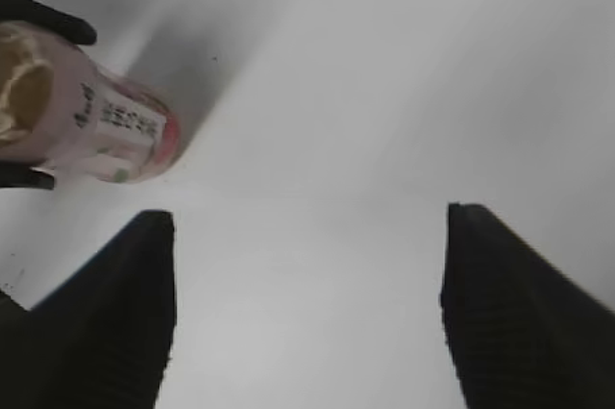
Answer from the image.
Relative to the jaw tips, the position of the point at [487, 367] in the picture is lower.
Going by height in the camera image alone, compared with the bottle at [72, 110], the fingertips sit lower.
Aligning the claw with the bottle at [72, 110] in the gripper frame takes 0.098m left and 0.040m down.
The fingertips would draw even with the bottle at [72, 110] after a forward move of 0.163m.
